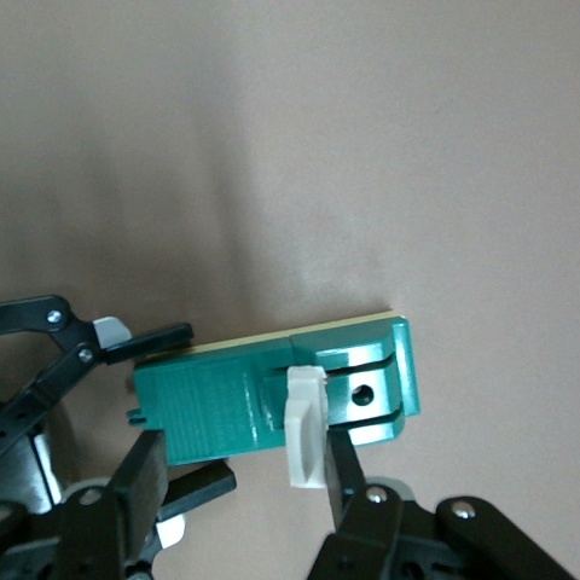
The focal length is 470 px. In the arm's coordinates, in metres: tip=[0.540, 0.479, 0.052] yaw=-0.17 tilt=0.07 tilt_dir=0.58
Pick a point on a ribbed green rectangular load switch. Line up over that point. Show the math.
Ribbed green rectangular load switch: pixel (216, 395)
Going straight down, the gripper lands at: (242, 426)
Offset right in the picture ≈ -0.010 m
Offset up in the picture ≈ 0.013 m
Picture right, in the arm's axes = (cos(yaw), sin(yaw)) = (cos(-0.17), sin(-0.17)) = (0.986, -0.169)
Picture up, in the arm's axes = (-sin(yaw), cos(yaw)) = (0.169, 0.986)
Move = offset right × picture right + offset up × picture up = -0.010 × (0.986, -0.169) + 0.013 × (0.169, 0.986) = (-0.008, 0.015) m
New position = tip + move = (0.540, 0.479) + (-0.008, 0.015) = (0.532, 0.494) m
Distance to move = √((-0.008)² + 0.015²) = 0.017 m
Lined up before moving (within 0.02 m)? 0.017 < 0.02, so yes
